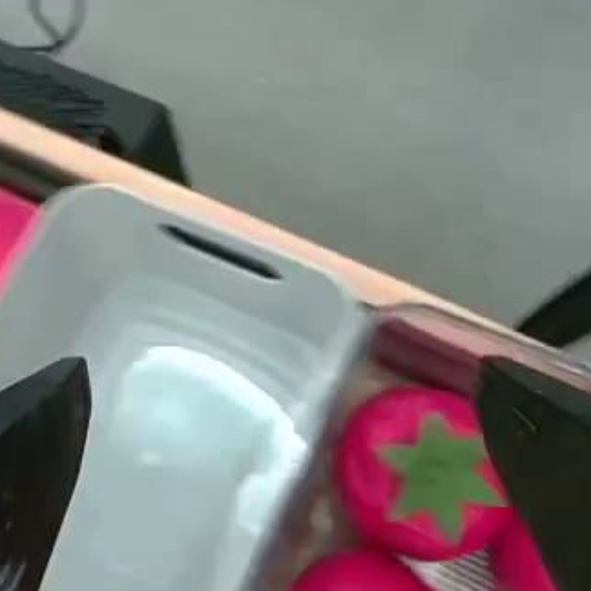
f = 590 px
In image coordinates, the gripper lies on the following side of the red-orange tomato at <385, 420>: left.
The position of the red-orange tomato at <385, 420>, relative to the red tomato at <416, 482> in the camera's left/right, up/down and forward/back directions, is 0.8 centimeters to the left, 2.0 centimeters up and 1.1 centimeters forward.
